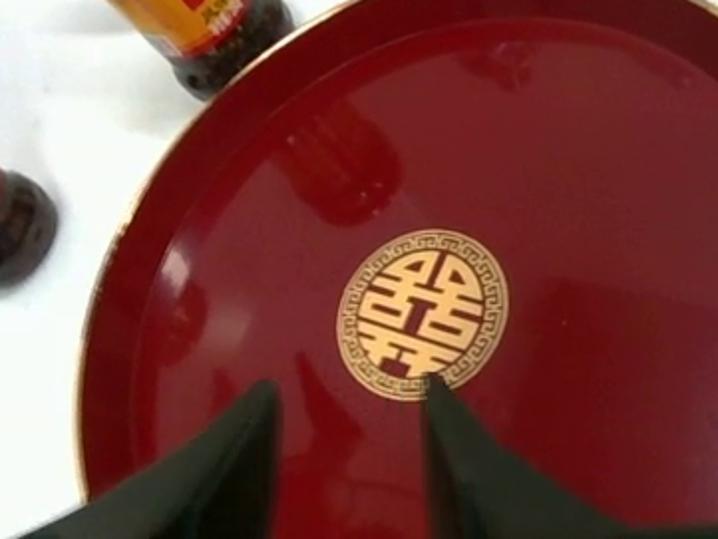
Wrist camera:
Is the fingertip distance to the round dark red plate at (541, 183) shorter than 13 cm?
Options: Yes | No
No
